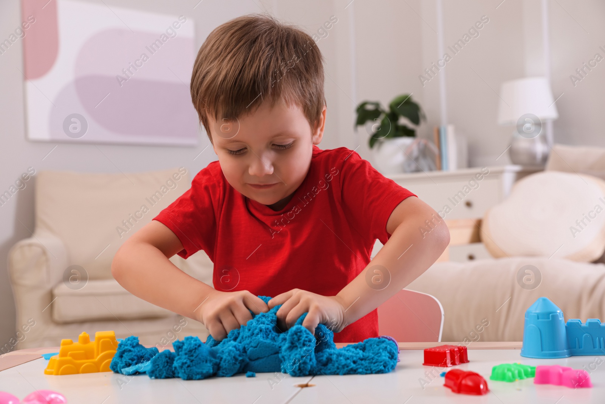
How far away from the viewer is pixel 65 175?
8.30ft

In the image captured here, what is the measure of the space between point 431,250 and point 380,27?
3.05 metres

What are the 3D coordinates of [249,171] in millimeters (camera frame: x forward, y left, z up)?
(706, 69, 40)

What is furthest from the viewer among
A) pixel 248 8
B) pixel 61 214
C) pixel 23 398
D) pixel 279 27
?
pixel 248 8

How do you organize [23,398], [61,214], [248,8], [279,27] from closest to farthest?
[23,398]
[279,27]
[61,214]
[248,8]

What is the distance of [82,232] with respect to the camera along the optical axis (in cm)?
245

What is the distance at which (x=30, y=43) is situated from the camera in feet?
8.57

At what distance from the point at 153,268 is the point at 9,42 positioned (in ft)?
7.75

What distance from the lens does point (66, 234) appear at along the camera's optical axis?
243cm

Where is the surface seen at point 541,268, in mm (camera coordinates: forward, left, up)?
(1292, -575, -159)

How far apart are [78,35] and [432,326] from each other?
2556 mm

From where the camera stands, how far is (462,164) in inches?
120

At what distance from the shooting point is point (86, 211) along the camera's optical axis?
8.14 feet

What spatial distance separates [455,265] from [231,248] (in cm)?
81

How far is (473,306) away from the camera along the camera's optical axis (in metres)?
1.28

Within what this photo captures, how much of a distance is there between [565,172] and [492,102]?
113 cm

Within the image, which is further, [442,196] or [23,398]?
[442,196]

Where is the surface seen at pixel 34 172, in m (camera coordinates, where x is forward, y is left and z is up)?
(2.60, 1.30, 0.14)

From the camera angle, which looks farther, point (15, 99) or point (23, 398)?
point (15, 99)

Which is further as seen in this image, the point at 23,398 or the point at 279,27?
the point at 279,27

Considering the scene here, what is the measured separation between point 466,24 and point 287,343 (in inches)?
121

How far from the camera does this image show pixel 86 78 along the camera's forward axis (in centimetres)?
275

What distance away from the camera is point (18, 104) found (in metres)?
2.59
